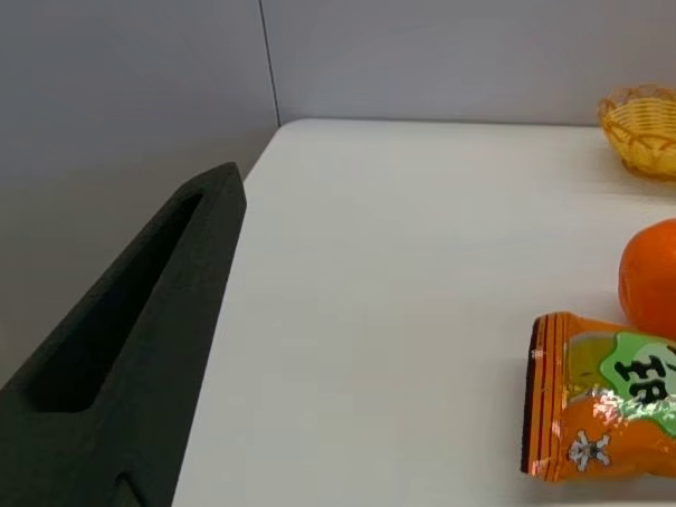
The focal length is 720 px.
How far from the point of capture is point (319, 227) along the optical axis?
594mm

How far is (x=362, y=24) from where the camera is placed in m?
0.69

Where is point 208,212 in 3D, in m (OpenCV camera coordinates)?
(-0.018, -0.006, 0.110)

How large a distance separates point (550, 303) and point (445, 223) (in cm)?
12.7

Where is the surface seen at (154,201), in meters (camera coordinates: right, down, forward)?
(-0.203, -0.061, 0.873)

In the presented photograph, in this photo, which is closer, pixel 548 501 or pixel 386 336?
pixel 548 501

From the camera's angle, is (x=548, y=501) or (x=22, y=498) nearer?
(x=22, y=498)

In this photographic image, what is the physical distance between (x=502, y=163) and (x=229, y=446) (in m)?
0.36

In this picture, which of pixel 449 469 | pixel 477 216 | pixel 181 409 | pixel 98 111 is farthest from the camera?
pixel 98 111

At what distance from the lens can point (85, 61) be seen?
781mm

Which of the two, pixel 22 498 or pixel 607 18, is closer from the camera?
pixel 22 498

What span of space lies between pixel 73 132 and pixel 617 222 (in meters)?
0.59

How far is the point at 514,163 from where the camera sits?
25.49 inches

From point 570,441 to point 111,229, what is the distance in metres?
0.68

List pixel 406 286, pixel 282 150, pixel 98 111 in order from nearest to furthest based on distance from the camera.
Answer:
pixel 406 286 → pixel 282 150 → pixel 98 111

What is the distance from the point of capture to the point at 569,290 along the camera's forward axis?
492 mm

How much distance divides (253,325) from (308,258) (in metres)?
0.08

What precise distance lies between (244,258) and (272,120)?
9.70 inches

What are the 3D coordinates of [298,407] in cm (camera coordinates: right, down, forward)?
(-2.0, 9.0, 43.9)

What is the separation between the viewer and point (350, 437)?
416mm

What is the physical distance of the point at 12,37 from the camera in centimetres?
78.2

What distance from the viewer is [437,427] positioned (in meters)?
0.41

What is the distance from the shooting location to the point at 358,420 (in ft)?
1.39
